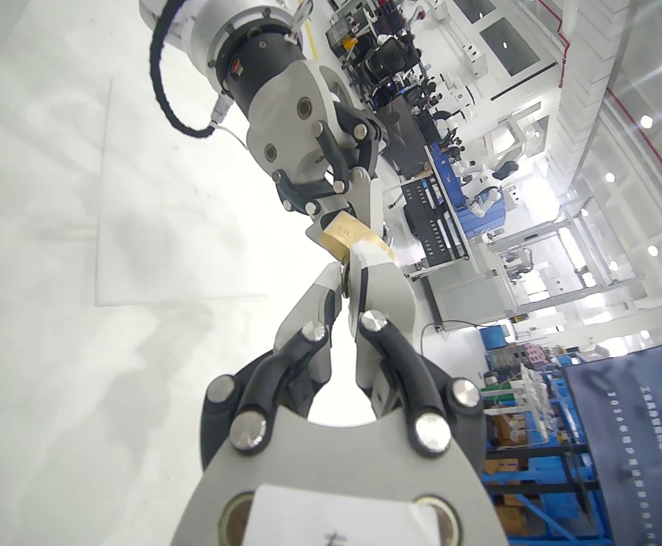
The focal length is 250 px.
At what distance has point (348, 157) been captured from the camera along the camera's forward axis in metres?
0.14

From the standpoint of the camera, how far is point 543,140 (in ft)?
15.99

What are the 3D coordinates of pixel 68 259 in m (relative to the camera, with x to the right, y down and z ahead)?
(-0.232, -0.012, 0.205)

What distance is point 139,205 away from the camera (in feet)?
0.87

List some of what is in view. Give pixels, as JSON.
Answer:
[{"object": "padlock", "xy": [351, 236]}, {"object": "key", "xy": [345, 283]}]

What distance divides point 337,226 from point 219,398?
4.02 inches

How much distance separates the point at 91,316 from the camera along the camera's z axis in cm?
20.7

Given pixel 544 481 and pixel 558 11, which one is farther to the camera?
pixel 558 11

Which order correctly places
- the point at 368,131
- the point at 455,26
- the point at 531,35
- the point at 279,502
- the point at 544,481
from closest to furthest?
the point at 279,502 → the point at 368,131 → the point at 544,481 → the point at 531,35 → the point at 455,26

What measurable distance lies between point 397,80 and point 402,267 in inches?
138.94

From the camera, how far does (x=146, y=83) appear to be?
1.025ft

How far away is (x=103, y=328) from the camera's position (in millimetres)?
212

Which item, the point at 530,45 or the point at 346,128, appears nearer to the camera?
the point at 346,128

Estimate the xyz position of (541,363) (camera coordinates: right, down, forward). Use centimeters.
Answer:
(336.7, 145.1, 382.3)

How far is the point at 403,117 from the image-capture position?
12.553 feet

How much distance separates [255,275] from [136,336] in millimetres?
161

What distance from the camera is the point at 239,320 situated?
31.8cm
